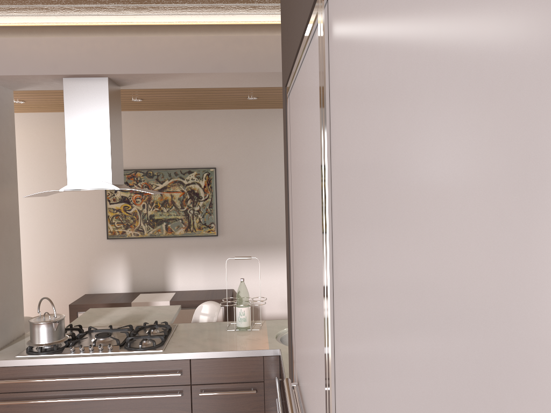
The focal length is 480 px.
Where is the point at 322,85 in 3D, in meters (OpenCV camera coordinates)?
(0.06, -0.15, 0.60)

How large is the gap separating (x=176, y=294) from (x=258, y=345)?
2.86m

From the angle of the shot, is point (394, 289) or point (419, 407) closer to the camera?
point (419, 407)

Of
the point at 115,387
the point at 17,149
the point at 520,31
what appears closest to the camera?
the point at 520,31

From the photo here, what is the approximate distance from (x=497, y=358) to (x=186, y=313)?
5.10 m

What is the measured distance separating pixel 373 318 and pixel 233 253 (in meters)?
5.26

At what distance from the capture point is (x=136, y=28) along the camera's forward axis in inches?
103

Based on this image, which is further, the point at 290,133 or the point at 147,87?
the point at 147,87

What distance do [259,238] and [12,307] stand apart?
3.08 meters

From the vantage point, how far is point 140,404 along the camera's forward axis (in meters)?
2.60

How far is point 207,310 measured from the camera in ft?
13.0

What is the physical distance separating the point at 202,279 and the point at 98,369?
9.93ft

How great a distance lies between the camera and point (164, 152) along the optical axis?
5.52 metres

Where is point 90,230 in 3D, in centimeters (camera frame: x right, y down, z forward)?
(-214, 28, 552)

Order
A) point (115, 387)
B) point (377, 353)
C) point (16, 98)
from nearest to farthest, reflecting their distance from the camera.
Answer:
point (377, 353), point (115, 387), point (16, 98)

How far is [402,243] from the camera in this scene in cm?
31

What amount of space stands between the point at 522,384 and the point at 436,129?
131mm

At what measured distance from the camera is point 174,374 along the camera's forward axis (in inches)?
101

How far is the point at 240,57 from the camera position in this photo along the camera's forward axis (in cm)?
262

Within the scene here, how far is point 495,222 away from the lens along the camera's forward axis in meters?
0.19

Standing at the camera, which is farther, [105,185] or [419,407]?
[105,185]

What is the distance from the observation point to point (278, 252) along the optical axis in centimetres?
563

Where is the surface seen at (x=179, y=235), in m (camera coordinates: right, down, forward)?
(-1.12, 0.34, 5.55)
